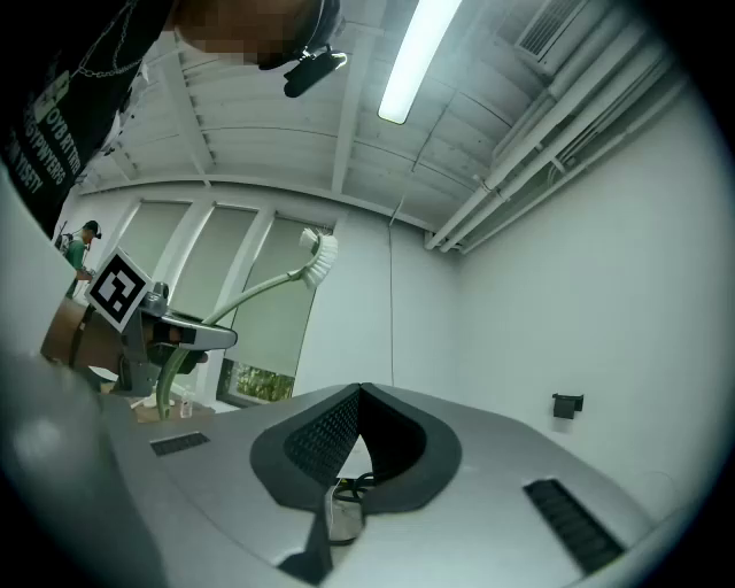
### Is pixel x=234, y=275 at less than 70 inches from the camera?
Yes

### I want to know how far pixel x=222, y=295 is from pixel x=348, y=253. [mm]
1156 millimetres

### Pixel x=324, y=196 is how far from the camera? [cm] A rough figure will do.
158 centimetres

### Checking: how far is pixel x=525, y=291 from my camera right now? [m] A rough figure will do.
1.07 metres

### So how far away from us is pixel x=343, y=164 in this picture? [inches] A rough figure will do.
49 inches

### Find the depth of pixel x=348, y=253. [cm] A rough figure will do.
163 centimetres

